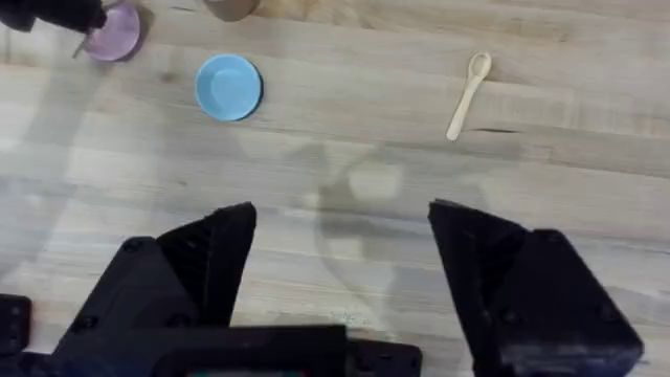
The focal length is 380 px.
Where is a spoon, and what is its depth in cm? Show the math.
Position in the image: (468, 94)
Edges: (455, 139), (484, 52)
Size in the image = sqrt((484 - 455)^2 + (139 - 52)^2) = 92 px
Actual size ≈ 11.0 cm
Distance = focal length * actual size / size in the image = 380 * 11.0 / 92 = 45.4 cm
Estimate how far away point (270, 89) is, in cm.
46.6
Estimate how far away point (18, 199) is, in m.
0.479
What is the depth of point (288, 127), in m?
0.468
